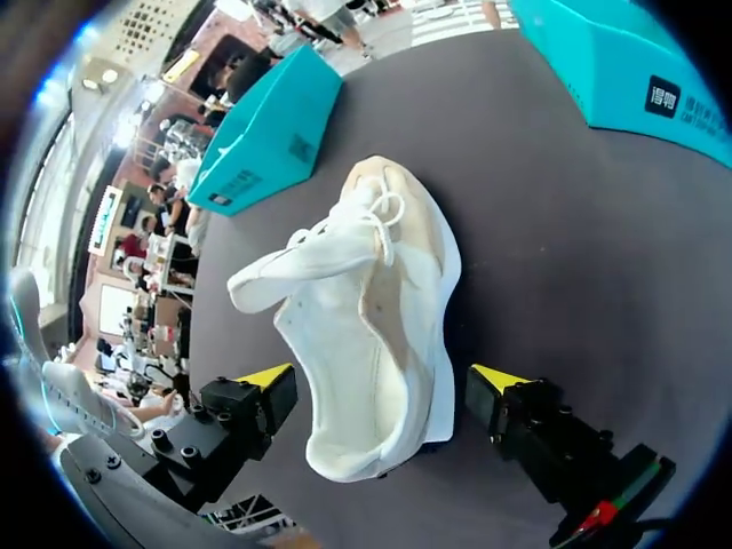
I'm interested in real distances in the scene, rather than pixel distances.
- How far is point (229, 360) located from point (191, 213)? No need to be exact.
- 2.03 meters
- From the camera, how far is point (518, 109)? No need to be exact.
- 0.20 meters
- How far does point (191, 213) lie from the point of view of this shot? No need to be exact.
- 1.63 meters
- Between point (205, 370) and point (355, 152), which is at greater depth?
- Point (205, 370)
